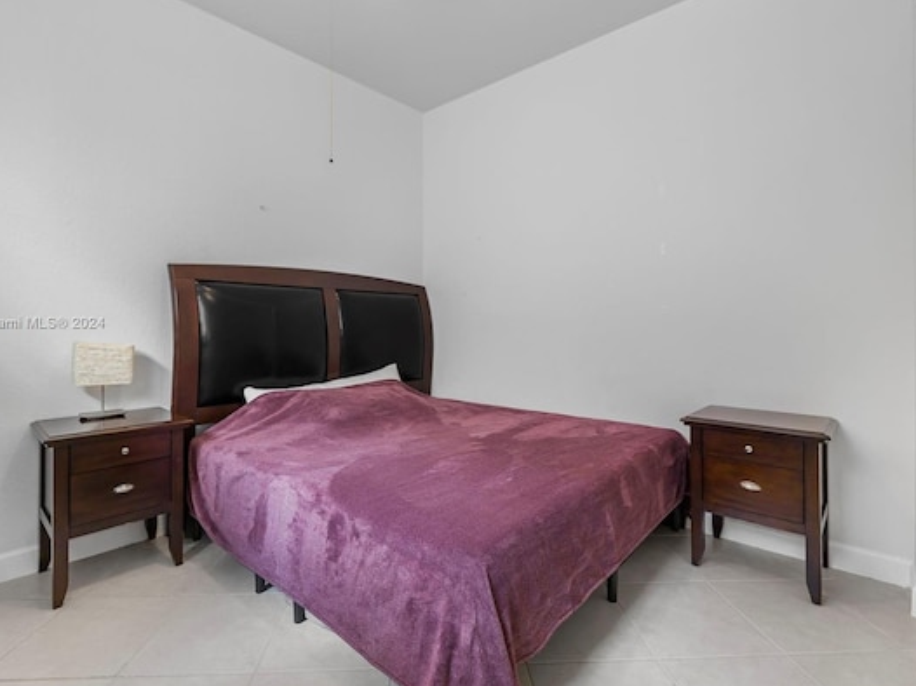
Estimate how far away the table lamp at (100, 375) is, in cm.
217.6
